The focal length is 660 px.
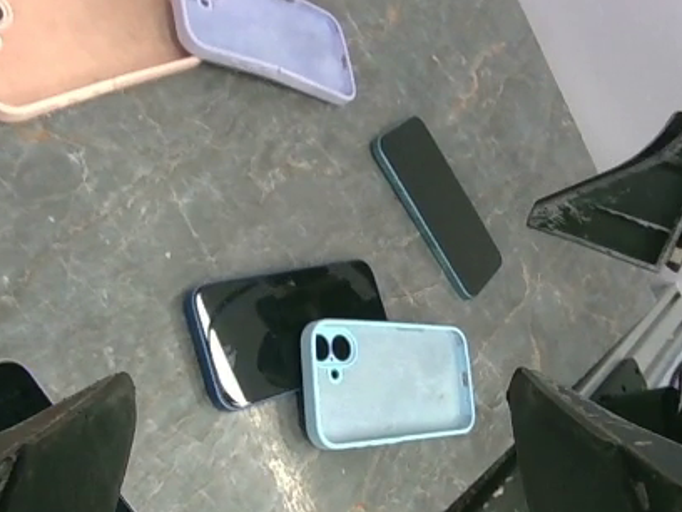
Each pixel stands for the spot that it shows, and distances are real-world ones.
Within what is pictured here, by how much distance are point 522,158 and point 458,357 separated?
266mm

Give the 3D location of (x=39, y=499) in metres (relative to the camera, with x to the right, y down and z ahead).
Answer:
(-0.047, 0.038, 0.098)

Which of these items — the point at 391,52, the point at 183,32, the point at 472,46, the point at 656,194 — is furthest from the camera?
the point at 472,46

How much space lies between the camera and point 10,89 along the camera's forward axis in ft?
1.06

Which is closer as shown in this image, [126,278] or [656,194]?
[126,278]

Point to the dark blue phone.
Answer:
(274, 332)

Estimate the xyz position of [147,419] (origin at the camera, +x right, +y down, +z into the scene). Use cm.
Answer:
(-9.5, 8.0, 31.7)

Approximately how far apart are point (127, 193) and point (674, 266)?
31.3cm

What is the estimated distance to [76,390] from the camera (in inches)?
11.76

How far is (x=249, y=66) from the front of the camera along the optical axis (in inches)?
16.92

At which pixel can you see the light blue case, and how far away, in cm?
(388, 382), 42.9 cm

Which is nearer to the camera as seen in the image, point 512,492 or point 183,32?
point 183,32

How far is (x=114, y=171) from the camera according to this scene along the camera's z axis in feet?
1.16

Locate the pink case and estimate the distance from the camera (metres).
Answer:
[57,27], 0.355 metres

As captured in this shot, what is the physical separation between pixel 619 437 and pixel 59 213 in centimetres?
29.4

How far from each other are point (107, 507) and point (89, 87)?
0.911 ft

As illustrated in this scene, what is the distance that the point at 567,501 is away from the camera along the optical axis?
0.363ft

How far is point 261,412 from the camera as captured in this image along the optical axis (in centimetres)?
36.2

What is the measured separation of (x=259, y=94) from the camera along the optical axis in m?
0.45

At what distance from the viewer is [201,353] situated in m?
0.35
